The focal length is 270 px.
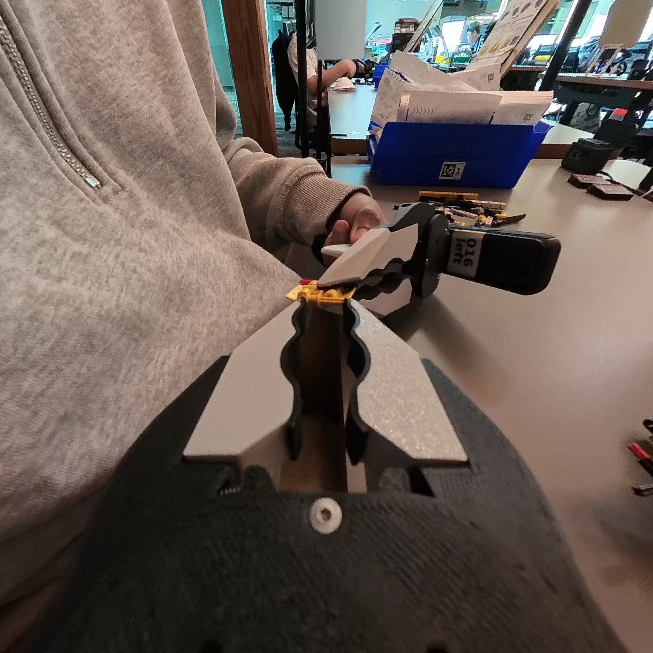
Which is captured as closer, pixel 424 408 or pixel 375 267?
pixel 424 408

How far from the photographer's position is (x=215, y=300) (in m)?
0.187

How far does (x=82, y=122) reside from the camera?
13.7 cm

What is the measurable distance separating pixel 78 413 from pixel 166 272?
85 mm

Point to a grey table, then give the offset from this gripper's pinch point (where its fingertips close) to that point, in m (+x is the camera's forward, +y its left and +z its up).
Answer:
[530, 353], offset (0.090, -0.181, -0.038)

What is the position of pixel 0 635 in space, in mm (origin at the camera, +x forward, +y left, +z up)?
(125, 149, -142)

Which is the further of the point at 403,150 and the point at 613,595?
the point at 403,150

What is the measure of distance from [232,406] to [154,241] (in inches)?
5.41

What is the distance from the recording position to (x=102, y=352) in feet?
0.373

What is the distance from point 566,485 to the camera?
0.169 m

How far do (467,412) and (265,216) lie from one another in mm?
298

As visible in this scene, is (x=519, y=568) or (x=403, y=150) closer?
(x=519, y=568)

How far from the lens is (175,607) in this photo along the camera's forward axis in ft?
0.131

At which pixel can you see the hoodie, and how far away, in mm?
(106, 247), 132 mm

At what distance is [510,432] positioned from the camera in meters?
0.193

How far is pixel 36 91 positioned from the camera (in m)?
0.118

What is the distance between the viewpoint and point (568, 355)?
0.795 ft

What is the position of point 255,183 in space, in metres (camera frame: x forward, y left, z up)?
(0.303, 0.079, 0.158)

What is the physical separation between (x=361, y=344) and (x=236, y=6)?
1947 millimetres

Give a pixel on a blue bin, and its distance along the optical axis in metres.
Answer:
[452,155], 0.495 metres
